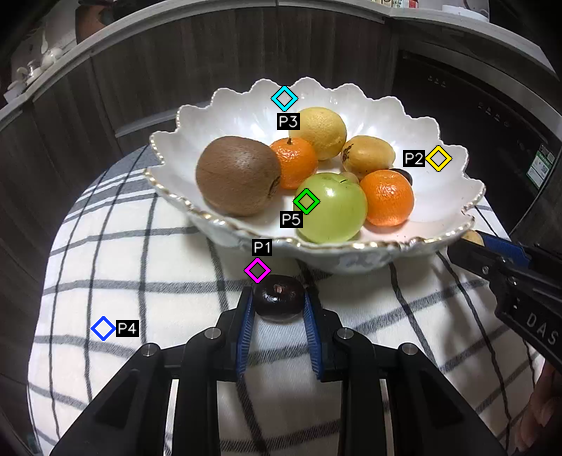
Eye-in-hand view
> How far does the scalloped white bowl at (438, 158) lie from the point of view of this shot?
6.4in.
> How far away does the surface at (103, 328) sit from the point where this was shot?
4.4in.
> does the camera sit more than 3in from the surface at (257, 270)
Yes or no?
Yes.
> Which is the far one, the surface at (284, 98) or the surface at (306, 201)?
The surface at (284, 98).
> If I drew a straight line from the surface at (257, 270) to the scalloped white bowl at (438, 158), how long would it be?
8.2in.
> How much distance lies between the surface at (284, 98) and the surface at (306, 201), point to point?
8.0in.
